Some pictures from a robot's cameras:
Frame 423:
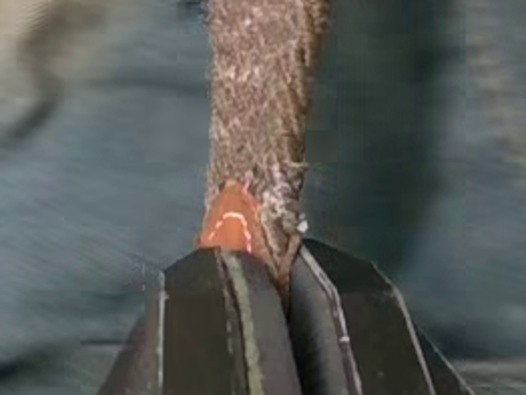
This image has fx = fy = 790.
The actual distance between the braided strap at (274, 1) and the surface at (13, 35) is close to 10.5 cm.
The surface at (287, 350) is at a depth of 7.3 cm.
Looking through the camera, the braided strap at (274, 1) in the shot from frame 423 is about 10.2 cm away.
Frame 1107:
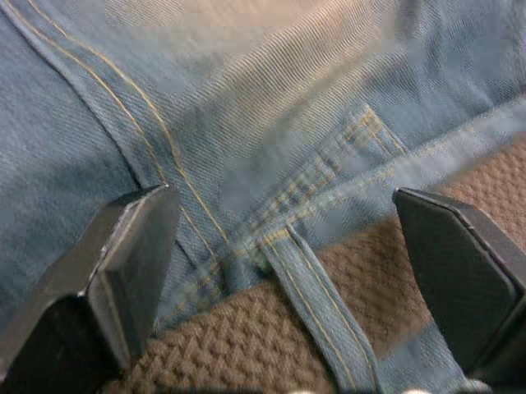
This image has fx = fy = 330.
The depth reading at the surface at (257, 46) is 12.4 cm.
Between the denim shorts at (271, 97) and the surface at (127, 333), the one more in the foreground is the surface at (127, 333).
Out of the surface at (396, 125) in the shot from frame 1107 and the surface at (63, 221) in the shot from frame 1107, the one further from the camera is the surface at (396, 125) in the shot from frame 1107.
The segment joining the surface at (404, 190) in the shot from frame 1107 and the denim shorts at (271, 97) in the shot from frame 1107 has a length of 6.1 cm.
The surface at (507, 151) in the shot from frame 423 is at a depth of 16.2 cm.
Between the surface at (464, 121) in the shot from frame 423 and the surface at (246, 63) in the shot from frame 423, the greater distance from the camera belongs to the surface at (464, 121) in the shot from frame 423.
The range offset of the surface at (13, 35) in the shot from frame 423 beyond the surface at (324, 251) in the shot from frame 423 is 10.0 cm.
